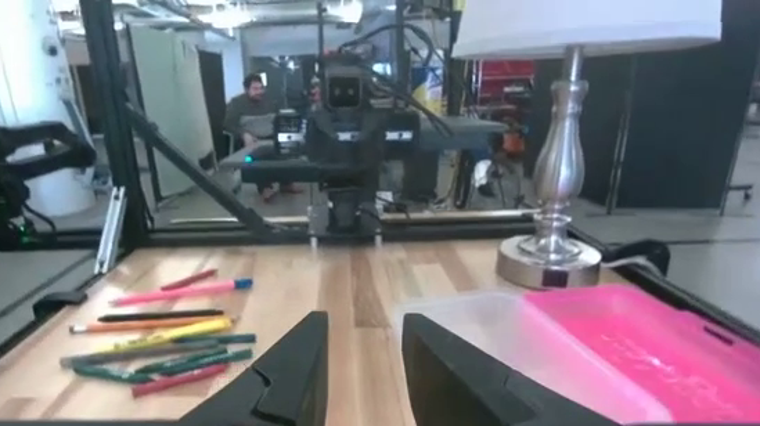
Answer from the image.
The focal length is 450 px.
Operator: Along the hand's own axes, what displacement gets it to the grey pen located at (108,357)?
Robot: Left: 0.225 meters / down: 0.198 meters / forward: 0.281 meters
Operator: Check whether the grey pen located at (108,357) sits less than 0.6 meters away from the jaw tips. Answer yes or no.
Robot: Yes
